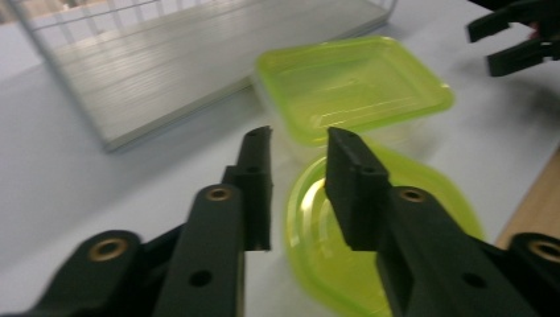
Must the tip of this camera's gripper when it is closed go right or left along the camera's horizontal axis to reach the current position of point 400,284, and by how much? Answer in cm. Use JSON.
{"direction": "right", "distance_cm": 1.9}

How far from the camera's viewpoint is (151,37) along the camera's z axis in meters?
0.31

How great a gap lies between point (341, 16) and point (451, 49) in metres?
0.15

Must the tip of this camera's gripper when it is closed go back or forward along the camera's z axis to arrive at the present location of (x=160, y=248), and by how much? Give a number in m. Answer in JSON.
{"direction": "back", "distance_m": 0.042}

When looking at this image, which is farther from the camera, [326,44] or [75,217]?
[326,44]

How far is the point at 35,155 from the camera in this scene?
0.744ft

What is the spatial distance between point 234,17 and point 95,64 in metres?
0.16

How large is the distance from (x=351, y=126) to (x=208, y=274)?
174mm

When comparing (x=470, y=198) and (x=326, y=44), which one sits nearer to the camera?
(x=470, y=198)

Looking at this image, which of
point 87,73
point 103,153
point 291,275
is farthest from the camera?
point 87,73

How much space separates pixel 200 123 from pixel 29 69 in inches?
7.23

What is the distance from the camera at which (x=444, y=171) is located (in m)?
0.26

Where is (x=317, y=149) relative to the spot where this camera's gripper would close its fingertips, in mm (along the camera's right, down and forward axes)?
(24, -10, 145)

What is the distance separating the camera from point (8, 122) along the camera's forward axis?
243 mm

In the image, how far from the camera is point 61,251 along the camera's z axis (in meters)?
0.19

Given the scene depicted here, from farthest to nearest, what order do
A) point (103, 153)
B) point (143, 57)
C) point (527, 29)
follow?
point (527, 29)
point (143, 57)
point (103, 153)

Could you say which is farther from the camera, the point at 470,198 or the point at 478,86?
the point at 478,86

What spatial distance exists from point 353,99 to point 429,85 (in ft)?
0.22

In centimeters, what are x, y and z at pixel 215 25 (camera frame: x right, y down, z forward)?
(-7.6, -15.6, 33.6)

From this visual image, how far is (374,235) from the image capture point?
0.282 ft

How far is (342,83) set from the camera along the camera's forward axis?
0.29 metres

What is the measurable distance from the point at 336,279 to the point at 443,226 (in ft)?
0.43

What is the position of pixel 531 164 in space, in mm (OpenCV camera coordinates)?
(239, 5, 271)

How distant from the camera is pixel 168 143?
0.25 m

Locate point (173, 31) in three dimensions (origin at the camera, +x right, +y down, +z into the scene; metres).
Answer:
(-0.120, -0.144, 0.322)

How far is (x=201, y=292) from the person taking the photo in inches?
1.91

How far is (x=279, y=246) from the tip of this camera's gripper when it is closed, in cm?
10.7
